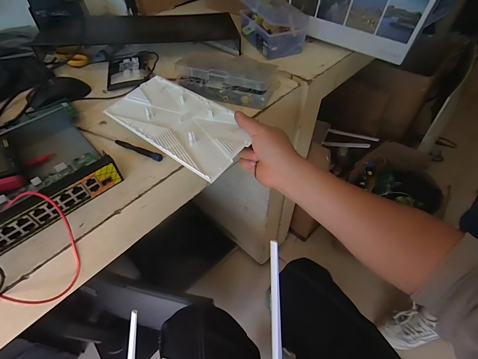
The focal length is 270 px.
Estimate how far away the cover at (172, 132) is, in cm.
42.6
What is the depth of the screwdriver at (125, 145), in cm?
43.4
